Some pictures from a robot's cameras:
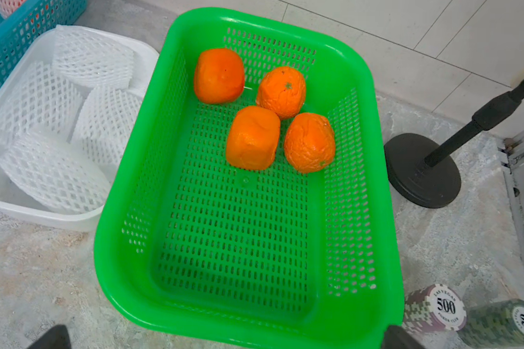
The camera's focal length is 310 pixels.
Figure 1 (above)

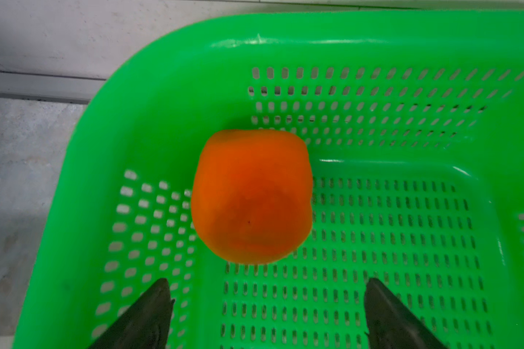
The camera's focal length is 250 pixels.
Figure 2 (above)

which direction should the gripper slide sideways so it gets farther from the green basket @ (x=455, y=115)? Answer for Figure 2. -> left
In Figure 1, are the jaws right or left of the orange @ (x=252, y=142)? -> left
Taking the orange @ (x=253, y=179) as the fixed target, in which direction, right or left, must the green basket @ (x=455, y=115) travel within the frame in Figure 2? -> left
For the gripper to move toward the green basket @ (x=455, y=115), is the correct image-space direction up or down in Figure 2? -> up
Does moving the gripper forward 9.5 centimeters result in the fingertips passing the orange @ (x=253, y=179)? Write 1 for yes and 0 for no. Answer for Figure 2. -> 1
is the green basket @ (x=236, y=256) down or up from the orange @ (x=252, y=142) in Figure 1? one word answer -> down
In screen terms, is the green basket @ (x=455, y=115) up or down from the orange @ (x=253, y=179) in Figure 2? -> up
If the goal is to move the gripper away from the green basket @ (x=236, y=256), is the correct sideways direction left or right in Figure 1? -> left
